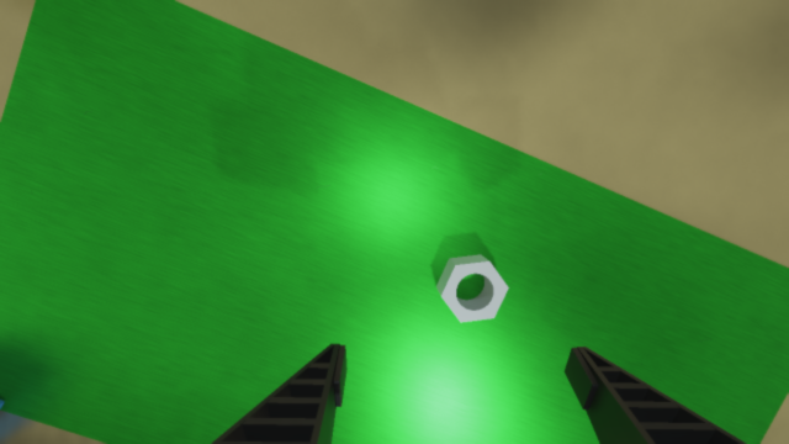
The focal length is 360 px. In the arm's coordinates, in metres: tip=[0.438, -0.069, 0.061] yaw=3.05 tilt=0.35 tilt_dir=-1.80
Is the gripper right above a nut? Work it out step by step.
Nut: at (480, 302)
Spot straight below the gripper: (427, 290)
Offset right in the picture ≈ 0.030 m
Offset up in the picture ≈ -0.004 m
Picture right, in the arm's axes = (cos(yaw), sin(yaw)) = (cos(3.05), sin(3.05)) = (-0.996, 0.091)
Picture up, in the arm's axes = (-sin(yaw), cos(yaw)) = (-0.091, -0.996)
Move = offset right * picture right + offset up * picture up = 0.030 * (-0.996, 0.091) + (-0.004) * (-0.091, -0.996) = (-0.030, 0.007) m
New position = tip + move = (0.438, -0.069) + (-0.030, 0.007) = (0.408, -0.062) m
Length of the move = sqrt((-0.030)^2 + 0.007^2) = 0.031 m
Lined up (within 0.02 m)? 0.031 >= 0.02, so no
